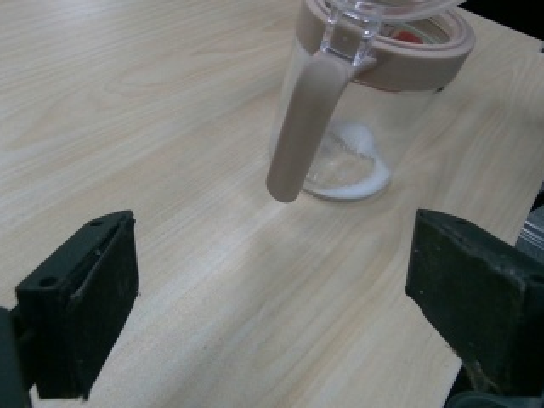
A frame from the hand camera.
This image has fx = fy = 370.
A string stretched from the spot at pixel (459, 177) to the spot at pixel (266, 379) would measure 0.19 meters.
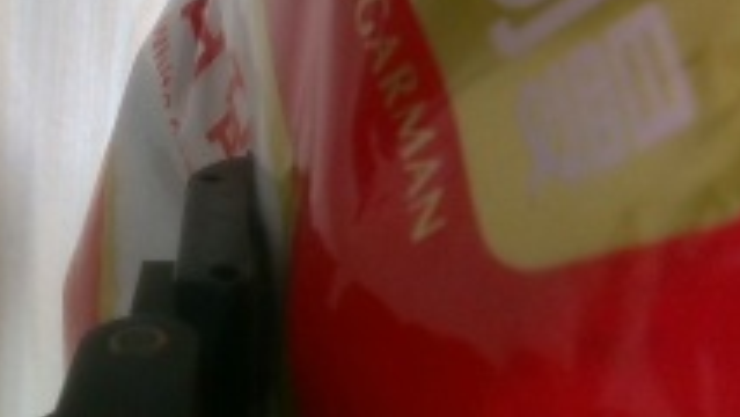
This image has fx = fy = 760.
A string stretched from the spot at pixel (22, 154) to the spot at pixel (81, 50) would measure 0.04 meters.
